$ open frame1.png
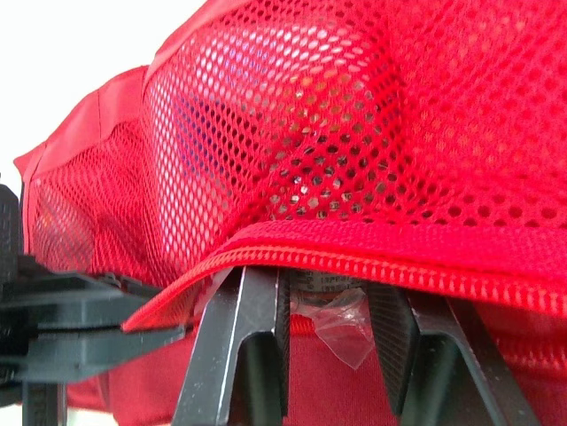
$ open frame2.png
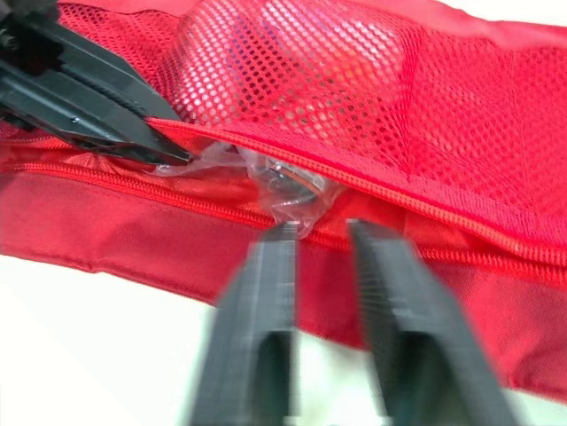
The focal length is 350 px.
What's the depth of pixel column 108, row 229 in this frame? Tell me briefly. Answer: Estimated at 14 centimetres.
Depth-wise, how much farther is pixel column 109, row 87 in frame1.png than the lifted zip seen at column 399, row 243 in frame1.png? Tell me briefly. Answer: Looks like 13 centimetres.
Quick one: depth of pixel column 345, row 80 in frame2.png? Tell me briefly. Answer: About 13 centimetres from the camera.
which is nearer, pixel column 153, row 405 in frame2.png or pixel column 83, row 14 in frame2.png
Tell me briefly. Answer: Pixel column 153, row 405 in frame2.png is nearer.
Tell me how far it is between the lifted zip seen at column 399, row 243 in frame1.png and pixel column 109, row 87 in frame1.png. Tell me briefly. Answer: ~20 centimetres
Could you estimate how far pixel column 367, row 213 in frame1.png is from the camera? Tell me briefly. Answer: Roughly 9 centimetres from the viewpoint.
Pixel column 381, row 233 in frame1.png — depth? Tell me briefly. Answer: Its depth is about 7 centimetres.
